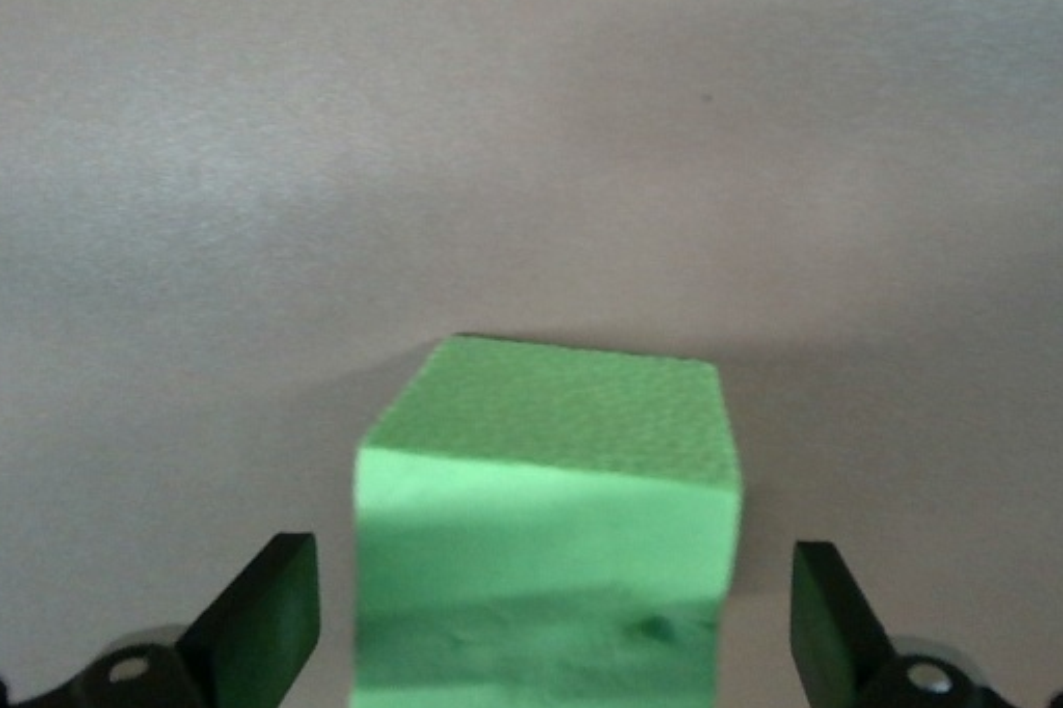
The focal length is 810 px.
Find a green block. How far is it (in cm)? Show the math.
Position in the image: (547, 491)
Edges: (358, 550), (732, 557)
Size in pixels = √((732 - 358)² + (557 - 550)²) = 374 px
True size ≈ 5.9 cm
Distance = focal length × true size / size in pixels = 810 × 5.9 / 374 = 12.8 cm
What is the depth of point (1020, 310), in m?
0.17
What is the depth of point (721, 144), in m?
0.17
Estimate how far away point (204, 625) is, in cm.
11.7
